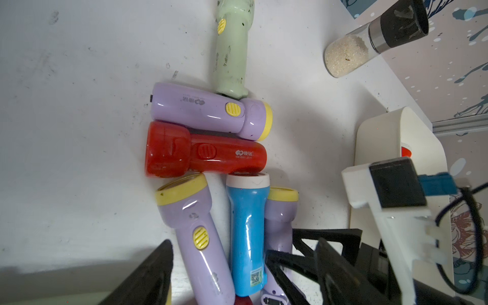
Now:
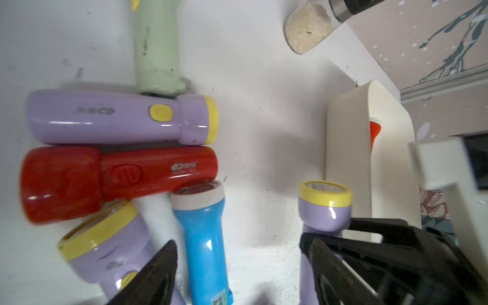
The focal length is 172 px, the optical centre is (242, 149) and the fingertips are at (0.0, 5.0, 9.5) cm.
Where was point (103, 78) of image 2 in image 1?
[189, 80]
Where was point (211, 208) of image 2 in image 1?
[258, 192]
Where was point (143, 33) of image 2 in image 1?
[226, 50]
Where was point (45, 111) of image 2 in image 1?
[165, 96]
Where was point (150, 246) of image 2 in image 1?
[210, 215]
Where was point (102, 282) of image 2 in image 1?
[179, 229]
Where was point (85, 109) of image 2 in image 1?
[187, 99]
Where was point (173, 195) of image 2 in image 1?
[231, 176]
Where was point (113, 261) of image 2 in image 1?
[193, 212]
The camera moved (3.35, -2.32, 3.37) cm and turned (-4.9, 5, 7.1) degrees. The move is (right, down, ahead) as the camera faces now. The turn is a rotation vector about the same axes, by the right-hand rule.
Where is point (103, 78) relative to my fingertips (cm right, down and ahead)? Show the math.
In image 1: (189, 80)
Lens distortion: small
With the camera's turn undone = (189, 80) rotated by (4.9, -5, -7.1) degrees = (160, 68)
Shift in x = 160 − 103 = 57 px
Pixels from centre = 160 − 242 = -82 px
Depth = (focal length × move right − pixels from centre × move ahead) / shift = (172 × 3.35 − (-82) × 3.37) / 57 = (576.2 − (-276.34)) / 57 = 852.54 / 57 = 15.0 cm
Right of the camera ≈ -12.3 cm
Down from the camera ≈ -5.8 cm
From the fingertips = (right, down, depth) − fingertips = (-12.3, -5.8, 15.0) − (0.0, 5.0, 9.5) = (-12.3, -10.8, 5.5) cm
Between the fingers? no
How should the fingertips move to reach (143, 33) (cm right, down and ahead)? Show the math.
In image 1: (226, 50)
Lens distortion: small
With the camera's turn undone = (226, 50) rotated by (4.9, -5, -7.1) degrees = (195, 32)
Shift in x = 195 − 143 = 52 px
Pixels from centre = 195 − 242 = -47 px
Depth = (focal length × move right − pixels from centre × move ahead) / shift = (172 × 3.35 − (-47) × 3.37) / 52 = (576.2 − (-158.39)) / 52 = 734.59 / 52 = 14.1 cm
Right of the camera ≈ -8.2 cm
Down from the camera ≈ -8.9 cm
From the fingertips = (right, down, depth) − fingertips = (-8.2, -8.9, 14.1) − (0.0, 5.0, 9.5) = (-8.2, -13.9, 4.6) cm
Between the fingers? no
